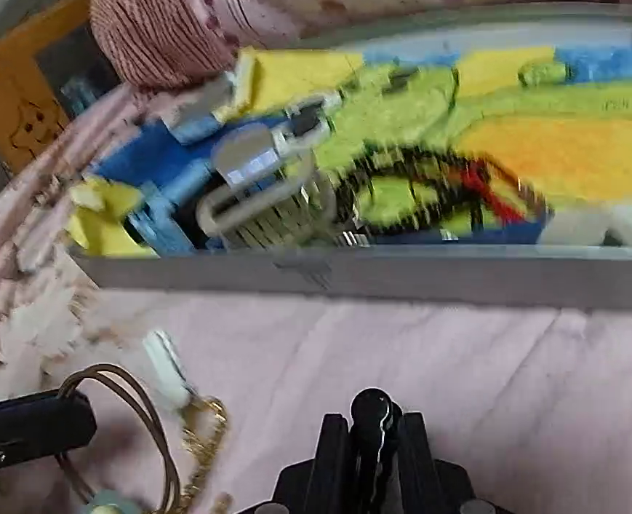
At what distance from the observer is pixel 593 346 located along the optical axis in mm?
120

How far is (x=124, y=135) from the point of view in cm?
47.1

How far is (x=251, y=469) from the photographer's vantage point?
13.7 cm

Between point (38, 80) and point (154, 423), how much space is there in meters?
0.60

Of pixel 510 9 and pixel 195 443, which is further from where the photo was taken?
pixel 510 9

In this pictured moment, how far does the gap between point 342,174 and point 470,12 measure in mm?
180

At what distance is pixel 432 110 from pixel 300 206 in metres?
0.12

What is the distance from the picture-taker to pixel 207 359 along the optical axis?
18.4 centimetres

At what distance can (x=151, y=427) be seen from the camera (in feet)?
0.53

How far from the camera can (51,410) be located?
0.429 ft

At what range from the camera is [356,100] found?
12.19 inches

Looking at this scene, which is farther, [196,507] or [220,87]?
[220,87]

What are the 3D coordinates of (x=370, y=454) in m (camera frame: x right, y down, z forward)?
(0.014, 0.054, 0.113)

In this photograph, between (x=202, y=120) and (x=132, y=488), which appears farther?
(x=202, y=120)

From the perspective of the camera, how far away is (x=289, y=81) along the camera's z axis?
0.37 m

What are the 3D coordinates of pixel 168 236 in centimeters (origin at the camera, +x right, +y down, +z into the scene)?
(-7.4, -1.1, 21.7)

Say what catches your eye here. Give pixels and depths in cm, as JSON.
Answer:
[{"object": "black hair clip", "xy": [372, 462], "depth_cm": 11.2}]

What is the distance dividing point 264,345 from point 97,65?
172.5 cm
